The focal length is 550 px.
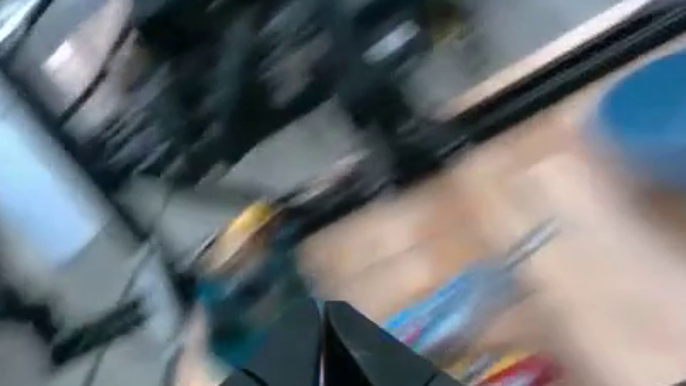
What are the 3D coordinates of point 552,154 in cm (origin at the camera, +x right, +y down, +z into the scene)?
(21.7, -3.9, 62.1)

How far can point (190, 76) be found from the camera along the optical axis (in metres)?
0.365

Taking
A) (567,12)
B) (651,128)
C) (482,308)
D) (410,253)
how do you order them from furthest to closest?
1. (567,12)
2. (410,253)
3. (651,128)
4. (482,308)

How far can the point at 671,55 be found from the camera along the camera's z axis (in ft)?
1.729

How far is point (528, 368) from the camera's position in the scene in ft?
1.043

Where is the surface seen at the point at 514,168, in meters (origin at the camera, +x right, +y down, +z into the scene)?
(0.183, -0.025, 0.635)

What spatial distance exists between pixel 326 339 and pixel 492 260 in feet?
1.508

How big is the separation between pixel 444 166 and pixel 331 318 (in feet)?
2.097

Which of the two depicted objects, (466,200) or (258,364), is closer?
(258,364)

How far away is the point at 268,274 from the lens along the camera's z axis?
51.5 cm

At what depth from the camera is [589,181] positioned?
551 millimetres

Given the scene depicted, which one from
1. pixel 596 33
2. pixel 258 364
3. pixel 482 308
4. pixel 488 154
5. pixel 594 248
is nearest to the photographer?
pixel 258 364

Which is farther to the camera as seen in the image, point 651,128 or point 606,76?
point 606,76

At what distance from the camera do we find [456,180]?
676 mm

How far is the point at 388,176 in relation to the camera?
0.729 m

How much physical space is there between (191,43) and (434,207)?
36.6cm

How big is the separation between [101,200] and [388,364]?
70.1 cm

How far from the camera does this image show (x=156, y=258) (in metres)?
0.727

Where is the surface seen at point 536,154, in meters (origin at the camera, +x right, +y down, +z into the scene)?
(0.205, -0.040, 0.634)

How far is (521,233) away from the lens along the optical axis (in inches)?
21.20

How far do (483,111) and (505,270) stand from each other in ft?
0.977

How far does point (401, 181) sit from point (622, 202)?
0.893ft

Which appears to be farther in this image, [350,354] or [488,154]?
[488,154]
